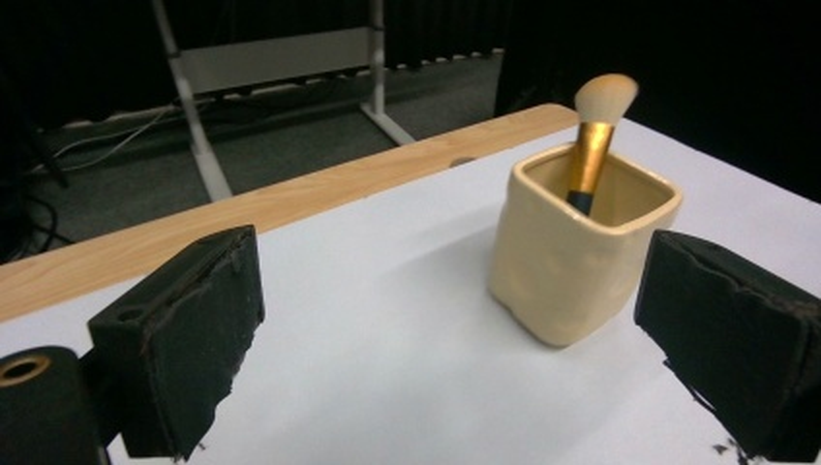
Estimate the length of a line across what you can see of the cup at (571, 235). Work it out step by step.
Real size ≈ 13.2 cm
Opposite edges: (526, 327), (613, 153)
Apparent size = √((613 − 526)² + (327 − 153)²) = 195 px
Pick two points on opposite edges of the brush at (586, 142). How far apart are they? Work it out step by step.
Real size ≈ 7.9 cm
Opposite edges: (567, 192), (613, 75)
Apparent size = √((613 − 567)² + (192 − 75)²) = 126 px
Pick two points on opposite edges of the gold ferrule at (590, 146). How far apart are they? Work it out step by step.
Real size ≈ 4.5 cm
Opposite edges: (580, 190), (597, 122)
Apparent size = √((597 − 580)² + (190 − 122)²) = 70 px
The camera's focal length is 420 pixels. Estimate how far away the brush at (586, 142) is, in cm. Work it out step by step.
Depth = focal length × real size / apparent size = 420 × 7.9 / 126 = 26.3 cm
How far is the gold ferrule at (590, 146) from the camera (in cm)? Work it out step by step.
Depth = focal length × real size / apparent size = 420 × 4.5 / 70 = 27.0 cm
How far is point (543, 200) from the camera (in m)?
0.241
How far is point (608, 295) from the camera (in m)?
0.263
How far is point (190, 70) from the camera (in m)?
1.469
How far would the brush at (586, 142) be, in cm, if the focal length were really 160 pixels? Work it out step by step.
Depth = focal length × real size / apparent size = 160 × 7.9 / 126 = 10.0 cm
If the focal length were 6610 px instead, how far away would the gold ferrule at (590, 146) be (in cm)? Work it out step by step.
Depth = focal length × real size / apparent size = 6610 × 4.5 / 70 = 424.9 cm
